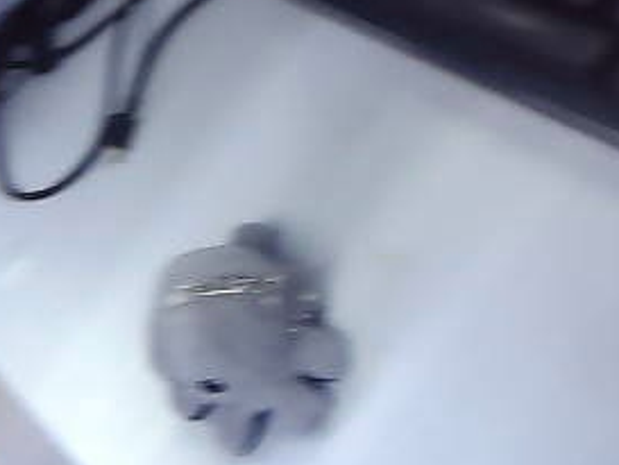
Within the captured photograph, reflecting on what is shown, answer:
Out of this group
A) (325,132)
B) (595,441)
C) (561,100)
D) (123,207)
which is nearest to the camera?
(595,441)

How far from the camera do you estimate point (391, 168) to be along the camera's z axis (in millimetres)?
418

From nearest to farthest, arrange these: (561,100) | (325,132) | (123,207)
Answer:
1. (561,100)
2. (325,132)
3. (123,207)

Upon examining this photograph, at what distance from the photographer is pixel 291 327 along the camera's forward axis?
0.38m

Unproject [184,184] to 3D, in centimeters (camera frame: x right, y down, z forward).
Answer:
(-5.7, -2.2, 47.4)

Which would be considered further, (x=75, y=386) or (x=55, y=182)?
(x=55, y=182)

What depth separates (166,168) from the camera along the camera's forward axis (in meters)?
0.48

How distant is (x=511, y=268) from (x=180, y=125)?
186 millimetres

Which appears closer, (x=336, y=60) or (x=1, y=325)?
(x=336, y=60)

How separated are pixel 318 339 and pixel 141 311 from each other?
0.350 ft

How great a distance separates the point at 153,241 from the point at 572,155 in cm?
19.1

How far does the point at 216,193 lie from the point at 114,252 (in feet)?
0.20

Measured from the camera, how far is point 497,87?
0.39m

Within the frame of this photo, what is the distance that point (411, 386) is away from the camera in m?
0.38

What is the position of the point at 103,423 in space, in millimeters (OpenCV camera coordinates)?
(-91, 84, 447)

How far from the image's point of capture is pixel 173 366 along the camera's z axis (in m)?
0.38

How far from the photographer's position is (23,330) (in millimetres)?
494

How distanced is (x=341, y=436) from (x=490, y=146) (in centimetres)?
12.3

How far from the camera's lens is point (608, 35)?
35.2 centimetres

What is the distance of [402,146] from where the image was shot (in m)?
0.42

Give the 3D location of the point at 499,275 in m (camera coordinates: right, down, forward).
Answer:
(0.068, 0.016, 0.377)

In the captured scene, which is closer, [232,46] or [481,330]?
[481,330]
